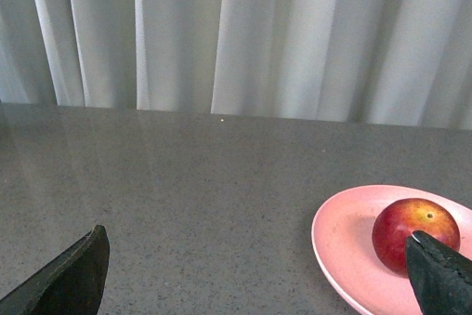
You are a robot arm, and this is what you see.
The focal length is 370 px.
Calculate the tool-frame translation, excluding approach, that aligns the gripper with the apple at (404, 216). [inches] Right 6.9 inches, then down 6.2 inches
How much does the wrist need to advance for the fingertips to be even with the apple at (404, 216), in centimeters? ~21.3 centimeters
